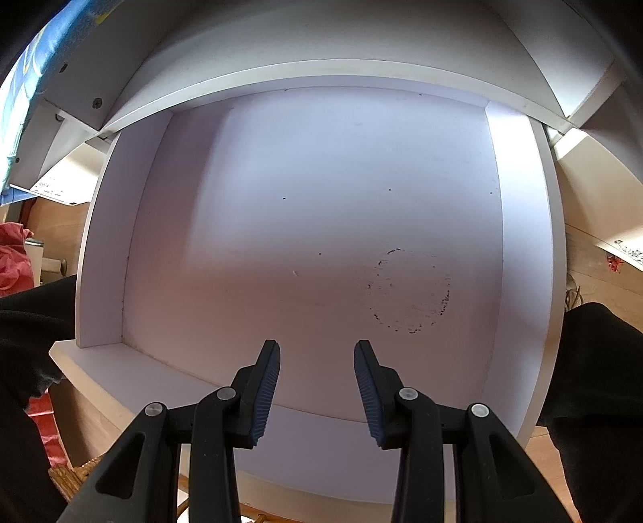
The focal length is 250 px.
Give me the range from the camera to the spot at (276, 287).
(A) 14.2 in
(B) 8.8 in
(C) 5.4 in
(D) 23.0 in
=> B
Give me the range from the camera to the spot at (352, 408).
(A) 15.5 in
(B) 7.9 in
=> B
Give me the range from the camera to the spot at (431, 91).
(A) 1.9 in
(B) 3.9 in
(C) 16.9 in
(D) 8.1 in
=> D
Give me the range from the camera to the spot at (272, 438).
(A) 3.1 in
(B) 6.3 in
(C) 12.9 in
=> B
